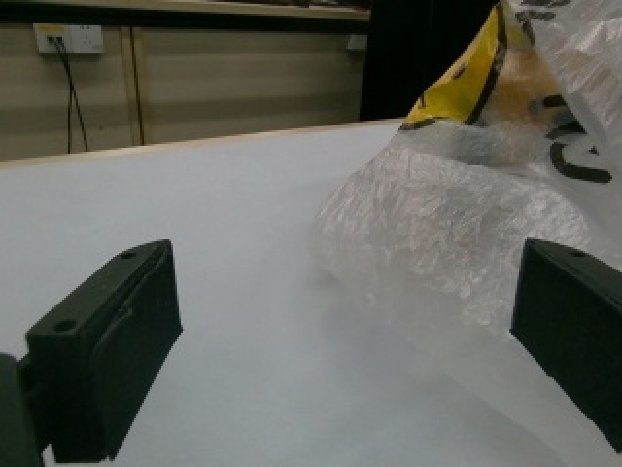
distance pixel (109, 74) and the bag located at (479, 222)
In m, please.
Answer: Approximately 1.436 m.
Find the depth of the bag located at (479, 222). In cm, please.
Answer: 16.8 cm from the camera.
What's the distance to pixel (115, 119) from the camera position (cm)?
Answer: Roughly 139.1 cm.
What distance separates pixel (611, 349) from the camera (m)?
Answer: Estimated at 0.073 m.
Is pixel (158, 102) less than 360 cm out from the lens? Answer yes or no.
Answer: yes
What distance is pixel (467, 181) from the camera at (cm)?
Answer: Around 18.6 cm.
